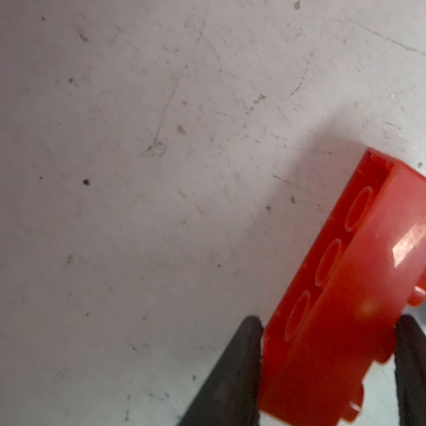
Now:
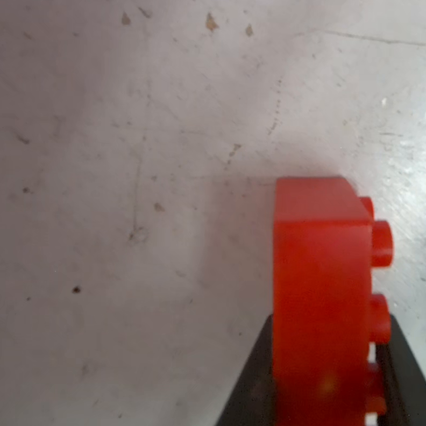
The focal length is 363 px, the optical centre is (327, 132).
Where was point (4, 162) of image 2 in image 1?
[60, 51]
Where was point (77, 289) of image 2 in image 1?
[86, 181]
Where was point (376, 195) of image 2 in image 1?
hidden
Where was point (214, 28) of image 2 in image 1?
out of view
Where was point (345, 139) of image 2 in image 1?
[353, 118]
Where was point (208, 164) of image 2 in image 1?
[234, 105]
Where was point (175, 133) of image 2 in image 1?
[213, 70]
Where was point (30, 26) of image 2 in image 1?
out of view
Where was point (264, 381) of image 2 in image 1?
on the gripper
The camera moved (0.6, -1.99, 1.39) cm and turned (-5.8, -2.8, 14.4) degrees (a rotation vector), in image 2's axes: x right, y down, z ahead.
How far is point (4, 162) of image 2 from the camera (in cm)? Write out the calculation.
In image 1: (60, 51)
Lens distortion: small, but non-square pixels can throw off triangulation
Depth by eye ≈ 9.1 cm
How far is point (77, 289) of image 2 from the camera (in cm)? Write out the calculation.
In image 1: (86, 181)
Lens distortion: small, but non-square pixels can throw off triangulation
Depth by eye ≈ 9.6 cm
